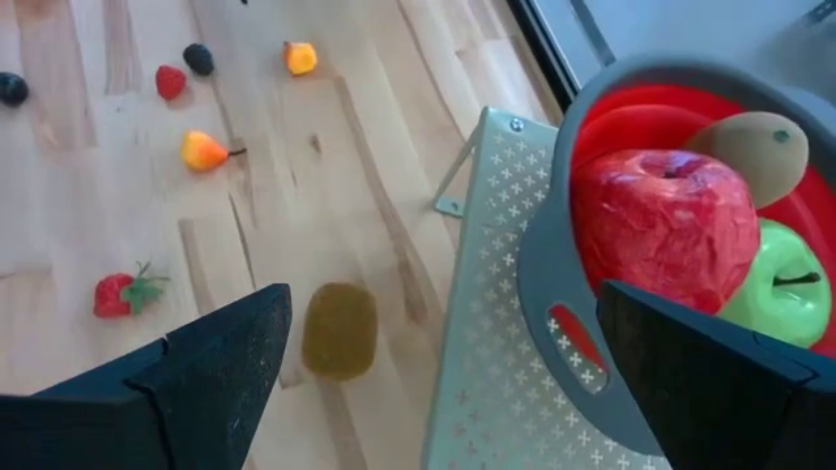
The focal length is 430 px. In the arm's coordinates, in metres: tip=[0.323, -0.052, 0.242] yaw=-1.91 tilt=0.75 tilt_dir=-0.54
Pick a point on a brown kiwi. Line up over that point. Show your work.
Brown kiwi: at (341, 329)
Going straight down, the gripper lands at: (373, 366)
Error right in the picture ≈ -0.027 m
Error up in the picture ≈ 0.022 m
Picture right, in the arm's axes = (cos(yaw), sin(yaw)) = (cos(-1.91), sin(-1.91)) = (-0.333, -0.943)
Picture up, in the arm's axes = (-sin(yaw), cos(yaw)) = (0.943, -0.333)
Move = error right · picture right + error up · picture up = -0.027 · (-0.333, -0.943) + 0.022 · (0.943, -0.333) = (0.030, 0.018) m
Target = tip + move = (0.323, -0.052) + (0.030, 0.018) = (0.353, -0.034) m
Length of the move = √(0.030² + 0.018²) = 0.035 m
Lined up before the move (within 0.02 m)? 0.035 ≥ 0.02, so no
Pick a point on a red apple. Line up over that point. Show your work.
Red apple: at (665, 216)
Going straight down, the gripper lands at: (373, 366)
Error right in the picture ≈ 0.085 m
Error up in the picture ≈ 0.039 m
Picture right, in the arm's axes = (cos(yaw), sin(yaw)) = (cos(-1.91), sin(-1.91)) = (-0.333, -0.943)
Picture up, in the arm's axes = (-sin(yaw), cos(yaw)) = (0.943, -0.333)
Move = error right · picture right + error up · picture up = 0.085 · (-0.333, -0.943) + 0.039 · (0.943, -0.333) = (0.008, -0.093) m
Target = tip + move = (0.323, -0.052) + (0.008, -0.093) = (0.331, -0.145) m
Length of the move = √(0.008² + (-0.093)²) = 0.093 m
Lined up before the move (within 0.02 m)? 0.093 ≥ 0.02, so no
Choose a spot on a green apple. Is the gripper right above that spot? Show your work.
Green apple: at (771, 281)
Going straight down, the gripper lands at: (373, 366)
Error right in the picture ≈ 0.167 m
Error up in the picture ≈ 0.028 m
Picture right, in the arm's axes = (cos(yaw), sin(yaw)) = (cos(-1.91), sin(-1.91)) = (-0.333, -0.943)
Picture up, in the arm's axes = (-sin(yaw), cos(yaw)) = (0.943, -0.333)
Move = error right · picture right + error up · picture up = 0.167 · (-0.333, -0.943) + 0.028 · (0.943, -0.333) = (-0.029, -0.167) m
Target = tip + move = (0.323, -0.052) + (-0.029, -0.167) = (0.294, -0.219) m
Length of the move = √((-0.029)² + (-0.167)²) = 0.169 m
Lined up (within 0.02 m)? 0.169 ≥ 0.02, so no
